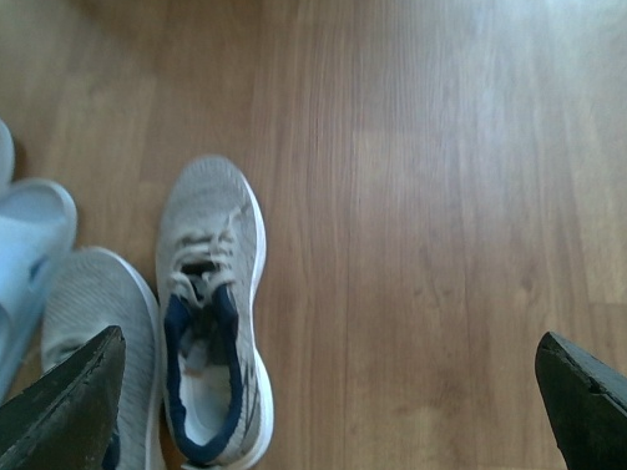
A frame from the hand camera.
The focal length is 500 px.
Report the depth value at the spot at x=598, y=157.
507 millimeters

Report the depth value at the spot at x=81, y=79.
535 millimeters

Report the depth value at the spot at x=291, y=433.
413 millimeters

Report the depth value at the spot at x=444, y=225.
479 millimeters

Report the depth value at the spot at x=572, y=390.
90 millimeters

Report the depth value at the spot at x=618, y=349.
441 millimeters

